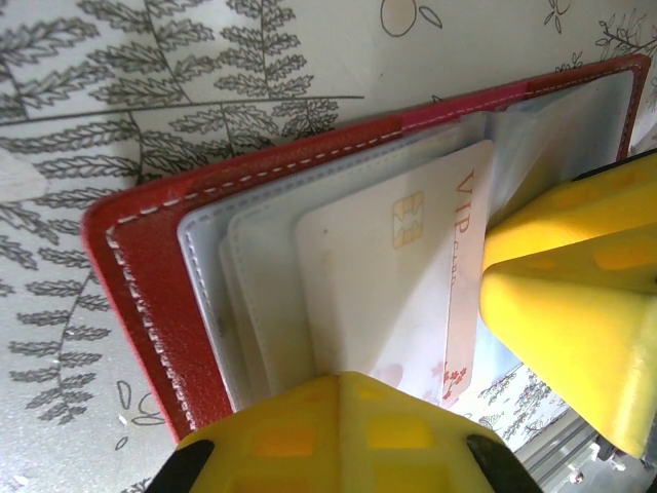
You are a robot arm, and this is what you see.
Measured from the camera, is the white VIP card at pixel 390,278 farther than the point at 164,291?
Yes
Seen from the camera, which is farther off, the open red card holder at pixel 145,298 or the point at 583,73?
The point at 583,73
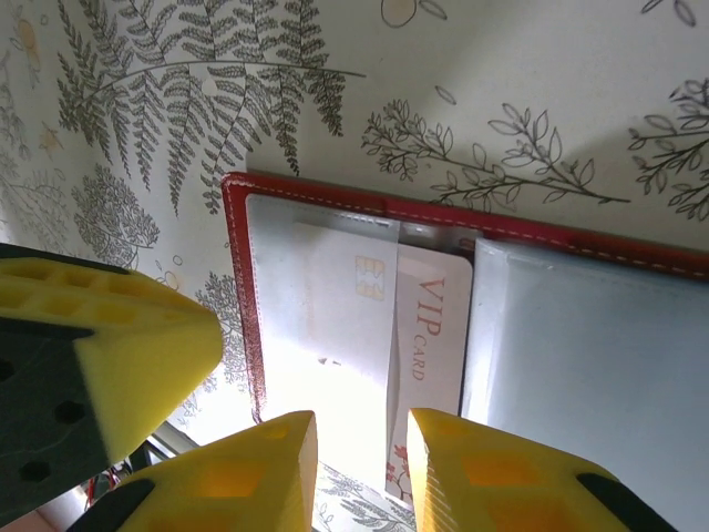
Measured from the camera, is the point at 440,313 farther than the point at 604,68?
Yes
Seen from the camera, which is farther off, the pale credit card marked VIP at pixel 425,320 or the point at 619,278?
The pale credit card marked VIP at pixel 425,320
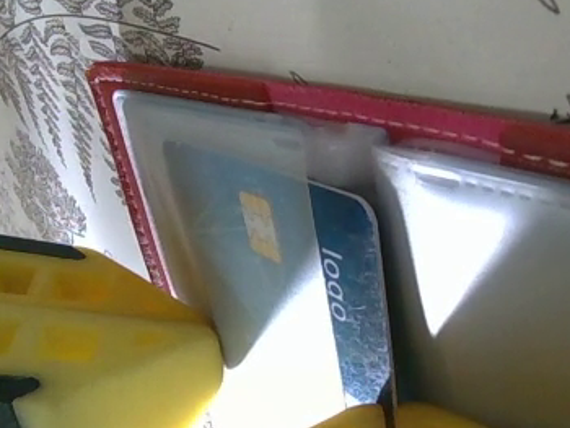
Measured from the camera, is the blue card at pixel 347,293 farther than the point at 196,95?
No
Seen from the camera, which is farther off, the point at 342,288 or the point at 0,148?
The point at 0,148
